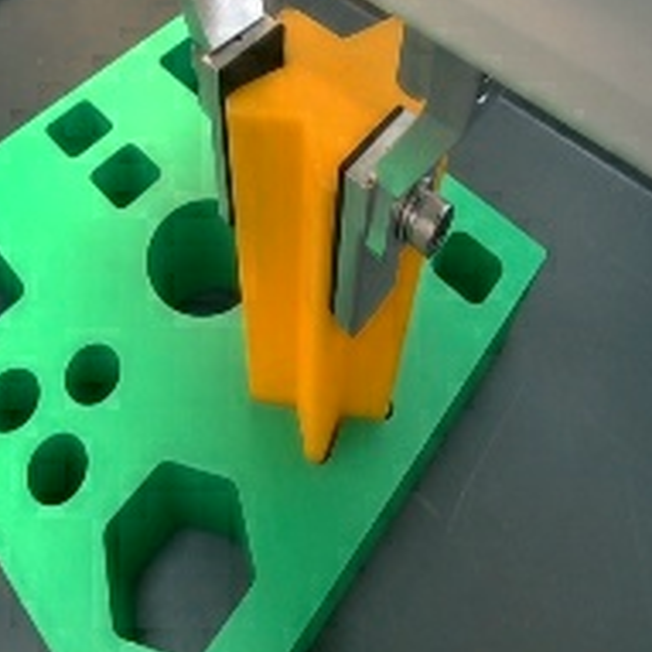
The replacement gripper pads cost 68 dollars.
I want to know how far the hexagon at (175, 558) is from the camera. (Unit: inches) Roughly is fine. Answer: Roughly 9 inches.
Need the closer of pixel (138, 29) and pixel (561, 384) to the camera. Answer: Pixel (561, 384).
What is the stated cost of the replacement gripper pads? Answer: 68 dollars
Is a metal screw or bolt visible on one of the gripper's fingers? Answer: Yes, a metal screw or bolt is visible on one of the fingers.
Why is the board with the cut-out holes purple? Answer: It is green, not purple.
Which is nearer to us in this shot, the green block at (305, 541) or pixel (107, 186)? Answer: The green block at (305, 541).
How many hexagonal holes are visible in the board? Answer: One hexagonal hole is visible in the board.
